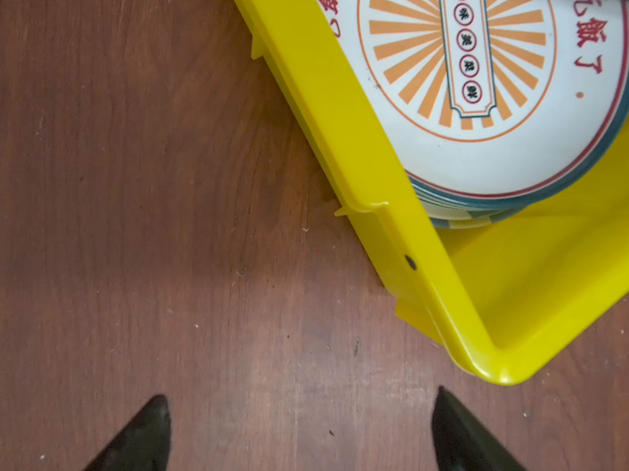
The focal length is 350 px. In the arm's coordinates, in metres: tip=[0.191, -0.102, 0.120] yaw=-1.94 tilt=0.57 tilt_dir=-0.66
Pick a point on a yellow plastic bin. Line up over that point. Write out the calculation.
Yellow plastic bin: at (503, 290)
Going straight down, the gripper lands at: (264, 319)
Offset right in the picture ≈ 0.104 m
Offset up in the picture ≈ 0.021 m
Picture right, in the arm's axes = (cos(yaw), sin(yaw)) = (cos(-1.94), sin(-1.94)) = (-0.361, -0.933)
Picture up, in the arm's axes = (-sin(yaw), cos(yaw)) = (0.933, -0.361)
Move = offset right * picture right + offset up * picture up = 0.104 * (-0.361, -0.933) + 0.021 * (0.933, -0.361) = (-0.018, -0.105) m
Goal = tip + move = (0.191, -0.102) + (-0.018, -0.105) = (0.173, -0.207) m
Length of the move = sqrt((-0.018)^2 + (-0.105)^2) = 0.107 m
Lined up before moving (within 0.02 m)? 0.107 >= 0.02, so no
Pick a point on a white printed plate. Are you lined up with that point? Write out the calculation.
White printed plate: at (493, 59)
Going straight down, the gripper lands at: (264, 319)
Offset right in the picture ≈ 0.129 m
Offset up in the picture ≈ 0.141 m
Picture right, in the arm's axes = (cos(yaw), sin(yaw)) = (cos(-1.94), sin(-1.94)) = (-0.361, -0.933)
Picture up, in the arm's axes = (-sin(yaw), cos(yaw)) = (0.933, -0.361)
Move = offset right * picture right + offset up * picture up = 0.129 * (-0.361, -0.933) + 0.141 * (0.933, -0.361) = (0.085, -0.171) m
Goal = tip + move = (0.191, -0.102) + (0.085, -0.171) = (0.276, -0.273) m
Length of the move = sqrt(0.085^2 + (-0.171)^2) = 0.191 m
Lined up (within 0.02 m)? 0.191 >= 0.02, so no
